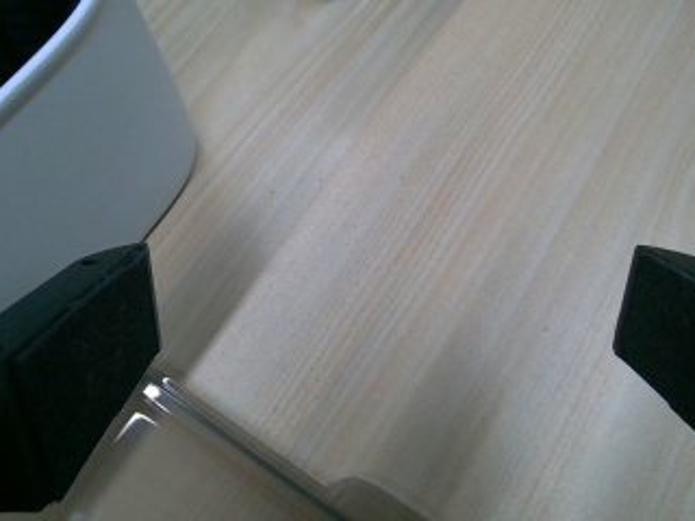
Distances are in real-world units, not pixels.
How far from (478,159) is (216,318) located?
0.355ft

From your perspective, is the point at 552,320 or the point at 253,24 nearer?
the point at 552,320

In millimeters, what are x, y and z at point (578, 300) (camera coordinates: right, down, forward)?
(74, 13, 150)

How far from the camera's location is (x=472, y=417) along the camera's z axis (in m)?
0.140

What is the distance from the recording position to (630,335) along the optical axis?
86 millimetres

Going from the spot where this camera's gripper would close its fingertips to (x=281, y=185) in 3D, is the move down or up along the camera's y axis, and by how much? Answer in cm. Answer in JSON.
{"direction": "up", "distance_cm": 2.9}

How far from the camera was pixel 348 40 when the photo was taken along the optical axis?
0.644 feet

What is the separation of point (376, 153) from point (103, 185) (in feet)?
0.302

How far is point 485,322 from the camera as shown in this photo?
0.150 m

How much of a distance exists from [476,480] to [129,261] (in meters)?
0.111

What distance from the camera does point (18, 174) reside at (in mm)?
107

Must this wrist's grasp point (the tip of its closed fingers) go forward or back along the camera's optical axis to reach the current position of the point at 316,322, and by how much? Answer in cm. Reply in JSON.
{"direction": "forward", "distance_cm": 4.2}

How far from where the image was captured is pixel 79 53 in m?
0.104

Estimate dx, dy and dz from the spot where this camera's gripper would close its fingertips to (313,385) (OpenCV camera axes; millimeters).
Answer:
(-22, 37, 35)

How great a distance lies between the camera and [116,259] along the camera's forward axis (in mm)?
78

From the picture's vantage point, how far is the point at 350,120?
0.596 feet

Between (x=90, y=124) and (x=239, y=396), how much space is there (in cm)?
8.7

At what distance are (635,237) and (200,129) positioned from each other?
0.163m

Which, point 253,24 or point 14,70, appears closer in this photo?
point 14,70

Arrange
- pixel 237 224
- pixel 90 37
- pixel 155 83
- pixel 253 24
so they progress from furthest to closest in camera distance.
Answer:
pixel 253 24, pixel 237 224, pixel 155 83, pixel 90 37

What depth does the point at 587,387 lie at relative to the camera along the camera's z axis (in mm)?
140

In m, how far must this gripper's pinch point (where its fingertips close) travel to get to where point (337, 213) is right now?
0.061

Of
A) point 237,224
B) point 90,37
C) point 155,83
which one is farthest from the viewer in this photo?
point 237,224

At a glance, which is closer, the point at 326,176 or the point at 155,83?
the point at 155,83

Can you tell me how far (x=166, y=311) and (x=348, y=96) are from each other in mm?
106

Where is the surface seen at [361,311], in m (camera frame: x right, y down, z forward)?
(0.005, 0.017, 0.154)

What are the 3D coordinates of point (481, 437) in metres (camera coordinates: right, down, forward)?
(0.039, 0.052, 0.137)
